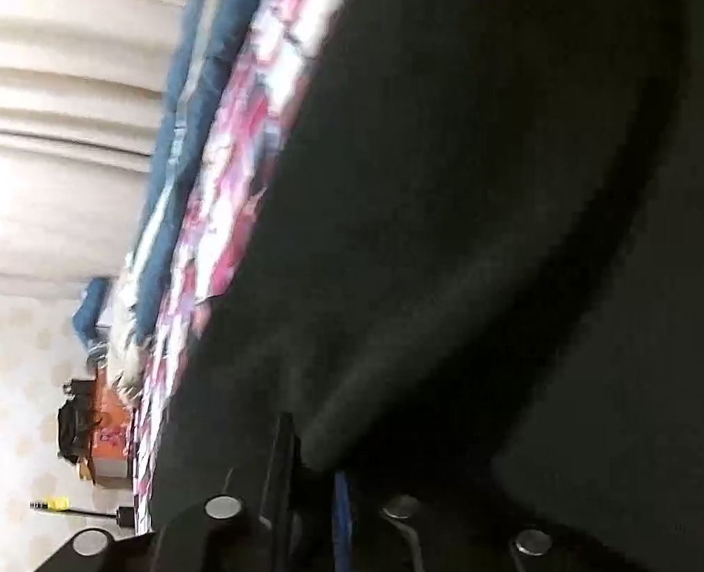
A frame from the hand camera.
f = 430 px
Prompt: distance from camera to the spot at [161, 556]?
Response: Maybe 59 mm.

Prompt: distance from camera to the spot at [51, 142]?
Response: Maybe 1374 mm.

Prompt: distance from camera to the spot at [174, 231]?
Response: Maybe 931 mm.

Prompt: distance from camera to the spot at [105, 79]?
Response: Maybe 1343 mm.

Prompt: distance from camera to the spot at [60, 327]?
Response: Maybe 2212 mm.

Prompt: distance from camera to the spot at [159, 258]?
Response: Maybe 978 mm.

